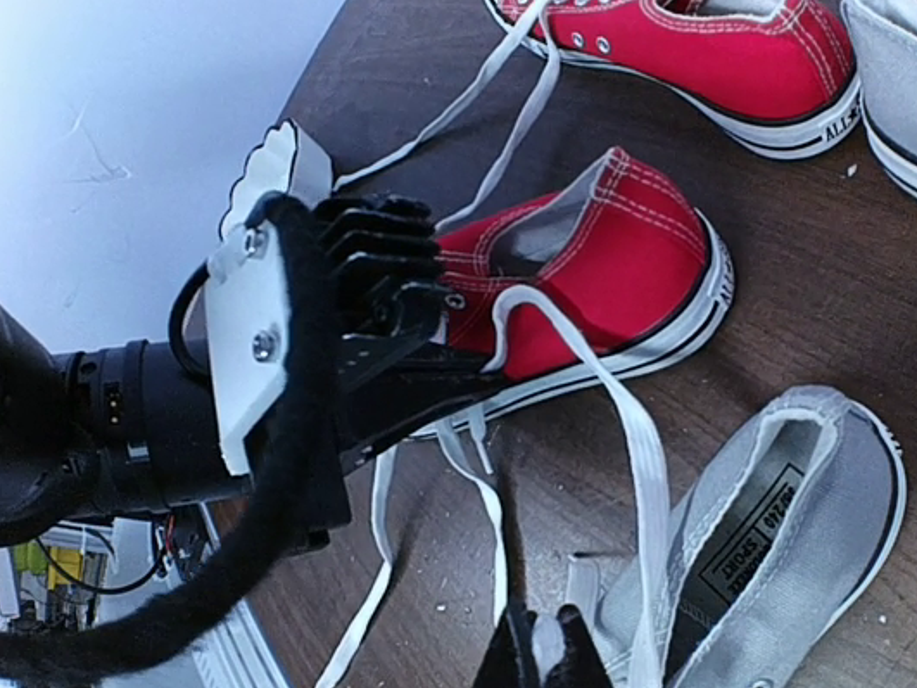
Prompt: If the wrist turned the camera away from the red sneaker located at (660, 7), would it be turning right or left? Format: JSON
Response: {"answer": "left"}

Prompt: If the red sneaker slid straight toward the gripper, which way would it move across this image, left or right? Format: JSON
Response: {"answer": "left"}

